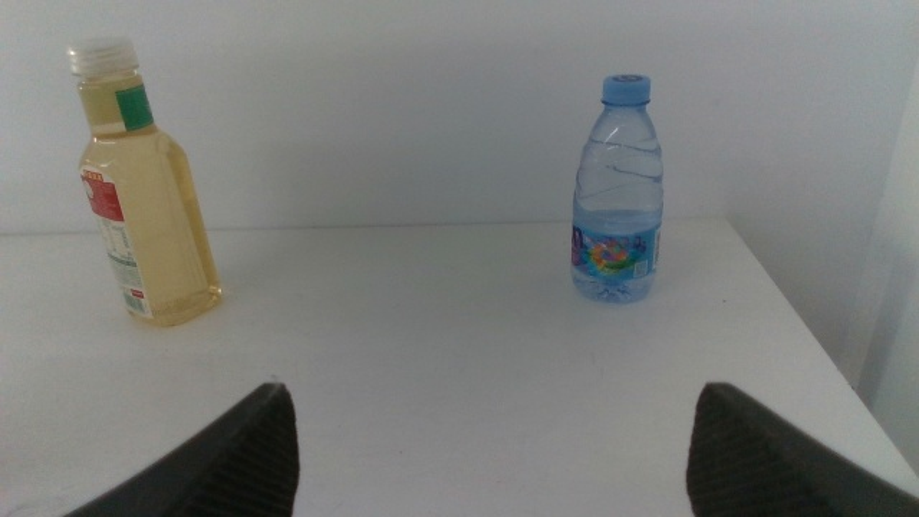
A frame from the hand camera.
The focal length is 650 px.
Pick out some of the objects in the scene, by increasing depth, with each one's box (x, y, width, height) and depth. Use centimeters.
- yellow liquid bottle: [69, 37, 152, 289], 44.6 cm
- blue plastic water bottle: [572, 75, 91, 228], 45.6 cm

